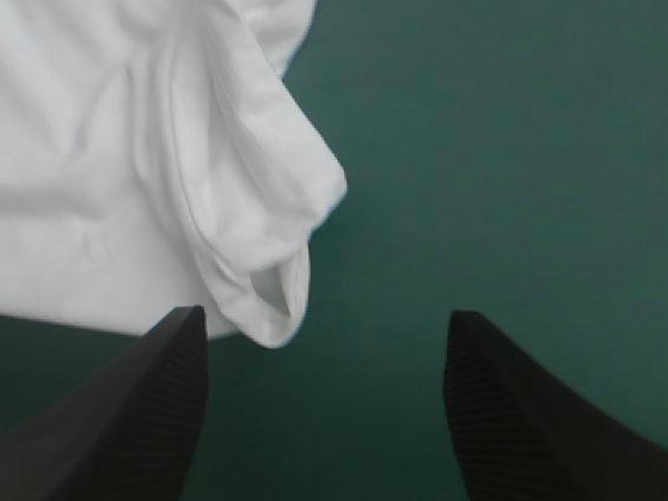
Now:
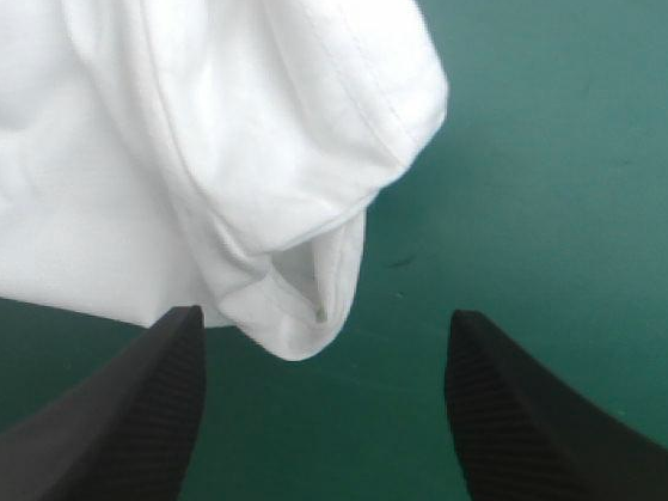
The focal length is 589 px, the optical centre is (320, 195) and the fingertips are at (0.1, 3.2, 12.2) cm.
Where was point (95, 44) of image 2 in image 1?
[148, 172]
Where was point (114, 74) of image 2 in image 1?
[158, 186]
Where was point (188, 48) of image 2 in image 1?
[198, 167]
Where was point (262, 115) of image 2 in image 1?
[240, 200]
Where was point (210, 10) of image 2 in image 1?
[210, 149]
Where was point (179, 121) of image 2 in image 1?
[194, 205]
